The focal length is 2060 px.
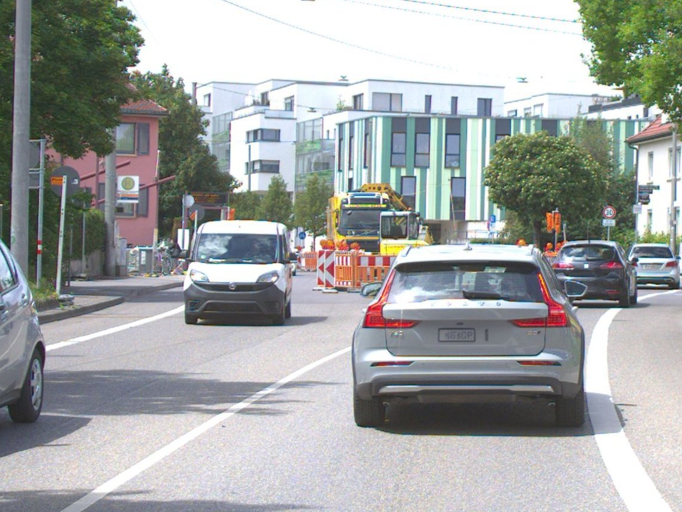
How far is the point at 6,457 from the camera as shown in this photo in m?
14.3

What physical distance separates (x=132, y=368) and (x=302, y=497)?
1208 cm

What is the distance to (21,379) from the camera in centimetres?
1563

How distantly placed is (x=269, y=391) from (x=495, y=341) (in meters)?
5.37

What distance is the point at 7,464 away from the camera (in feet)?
45.8

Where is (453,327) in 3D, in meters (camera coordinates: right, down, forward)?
(0.84, 0.53, 15.43)

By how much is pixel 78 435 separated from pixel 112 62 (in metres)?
35.0

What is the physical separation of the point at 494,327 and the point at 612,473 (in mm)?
2090

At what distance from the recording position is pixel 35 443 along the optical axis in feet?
50.6

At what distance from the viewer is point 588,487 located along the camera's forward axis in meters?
12.9

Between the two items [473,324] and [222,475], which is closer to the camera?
[222,475]

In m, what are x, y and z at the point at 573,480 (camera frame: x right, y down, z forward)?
(1.49, 1.43, 13.18)

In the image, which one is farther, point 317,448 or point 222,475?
point 317,448

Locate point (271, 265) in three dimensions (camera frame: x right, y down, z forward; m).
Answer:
(-1.23, 0.16, 36.43)

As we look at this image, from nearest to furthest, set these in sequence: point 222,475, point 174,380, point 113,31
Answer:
point 222,475 → point 174,380 → point 113,31

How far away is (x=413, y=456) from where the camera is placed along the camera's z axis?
14.8m

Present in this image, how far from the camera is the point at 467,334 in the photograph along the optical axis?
50.6 ft

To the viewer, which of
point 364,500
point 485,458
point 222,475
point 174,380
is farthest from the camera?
point 174,380

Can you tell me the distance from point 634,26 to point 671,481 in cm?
3318

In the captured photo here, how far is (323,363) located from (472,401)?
9.87 meters

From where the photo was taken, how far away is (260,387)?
21.1 metres

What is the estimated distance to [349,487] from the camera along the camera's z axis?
1274 centimetres

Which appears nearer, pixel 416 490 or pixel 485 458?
pixel 416 490
